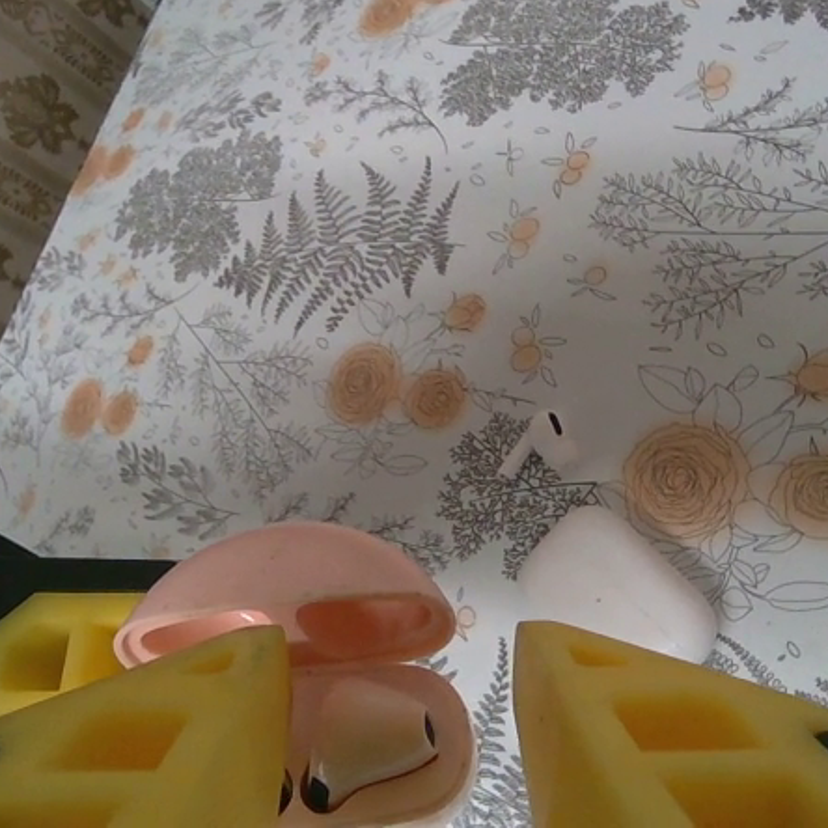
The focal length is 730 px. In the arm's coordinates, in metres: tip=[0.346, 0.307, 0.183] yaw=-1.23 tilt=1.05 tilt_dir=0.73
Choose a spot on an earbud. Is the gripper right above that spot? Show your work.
Earbud: at (545, 437)
Going straight down, the gripper lands at: (440, 664)
Error right in the picture ≈ -0.033 m (as if seen from straight overhead; perspective puts the point's pixel right of the landing spot)
Error up in the picture ≈ 0.092 m
Picture right, in the arm's axes = (cos(yaw), sin(yaw)) = (cos(-1.23), sin(-1.23)) = (0.334, -0.942)
Picture up, in the arm's axes = (-sin(yaw), cos(yaw)) = (0.942, 0.334)
Move = error right * picture right + error up * picture up = -0.033 * (0.334, -0.942) + 0.092 * (0.942, 0.334) = (0.076, 0.062) m
New position = tip + move = (0.346, 0.307) + (0.076, 0.062) = (0.422, 0.369) m
Distance to move = sqrt(0.076^2 + 0.062^2) = 0.098 m
Lined up (within 0.02 m)? 0.098 >= 0.02, so no
